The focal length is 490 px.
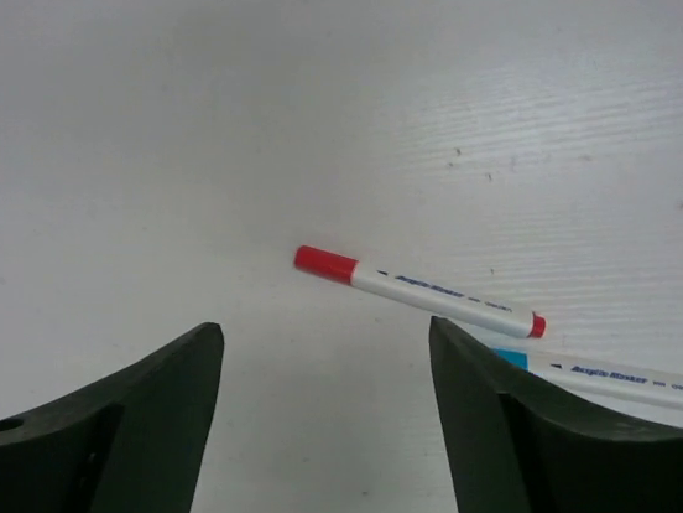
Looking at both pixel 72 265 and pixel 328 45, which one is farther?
pixel 72 265

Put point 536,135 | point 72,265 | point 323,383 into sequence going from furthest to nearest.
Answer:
point 72,265
point 323,383
point 536,135

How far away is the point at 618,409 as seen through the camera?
0.228 metres

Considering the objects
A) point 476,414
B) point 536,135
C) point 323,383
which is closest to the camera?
point 476,414

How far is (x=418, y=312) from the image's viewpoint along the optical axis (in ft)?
0.789

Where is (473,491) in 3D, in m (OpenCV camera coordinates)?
(0.028, 0.049, 0.100)

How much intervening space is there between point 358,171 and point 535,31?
4.05 inches

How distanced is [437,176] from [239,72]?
113mm

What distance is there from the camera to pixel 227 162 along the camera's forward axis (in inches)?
9.94

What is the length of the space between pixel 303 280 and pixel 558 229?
12.5cm

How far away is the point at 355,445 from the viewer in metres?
0.249

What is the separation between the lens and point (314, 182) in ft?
0.805

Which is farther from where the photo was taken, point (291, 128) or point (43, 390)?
point (43, 390)

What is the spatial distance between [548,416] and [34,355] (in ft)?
0.967

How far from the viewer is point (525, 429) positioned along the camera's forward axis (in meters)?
0.072

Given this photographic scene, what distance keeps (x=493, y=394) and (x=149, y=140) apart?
0.232 metres

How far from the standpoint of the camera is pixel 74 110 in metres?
0.266

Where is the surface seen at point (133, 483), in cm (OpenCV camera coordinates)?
(-3.7, 4.0, 8.5)

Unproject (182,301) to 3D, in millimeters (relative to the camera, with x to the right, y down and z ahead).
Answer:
(-85, 24, 261)

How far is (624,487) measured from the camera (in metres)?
0.050

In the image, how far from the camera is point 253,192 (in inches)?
9.89

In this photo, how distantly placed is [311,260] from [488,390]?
162 millimetres
